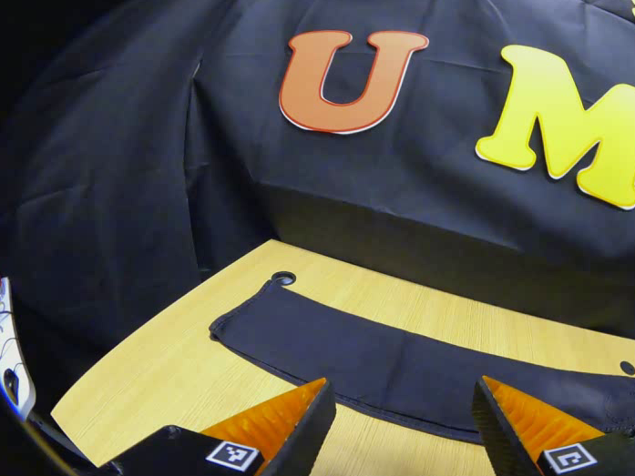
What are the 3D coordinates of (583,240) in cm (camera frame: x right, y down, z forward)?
(48.2, -1.1, 37.5)

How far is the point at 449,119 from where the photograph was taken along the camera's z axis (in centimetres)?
44.3

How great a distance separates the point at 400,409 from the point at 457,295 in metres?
0.371

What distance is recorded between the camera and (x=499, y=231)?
464mm

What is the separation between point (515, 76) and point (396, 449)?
0.667 m

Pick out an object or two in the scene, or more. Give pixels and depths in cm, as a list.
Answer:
- cuffs [242,323]: 46.4 cm

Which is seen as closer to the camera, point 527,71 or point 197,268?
point 527,71

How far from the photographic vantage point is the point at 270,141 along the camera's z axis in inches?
24.83

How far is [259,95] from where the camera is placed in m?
0.602

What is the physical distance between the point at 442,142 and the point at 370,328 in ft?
1.305

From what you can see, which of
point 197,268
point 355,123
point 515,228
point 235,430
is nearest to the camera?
point 235,430

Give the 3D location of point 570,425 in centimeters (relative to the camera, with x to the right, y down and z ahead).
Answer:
(8.6, 7.9, 5.4)

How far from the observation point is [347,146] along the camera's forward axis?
557 millimetres

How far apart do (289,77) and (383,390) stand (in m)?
0.694

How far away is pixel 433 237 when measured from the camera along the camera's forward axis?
1.770ft

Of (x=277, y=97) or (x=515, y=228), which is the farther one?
(x=277, y=97)

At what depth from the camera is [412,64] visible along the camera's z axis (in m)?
0.438

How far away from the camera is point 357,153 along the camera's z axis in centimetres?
55.2
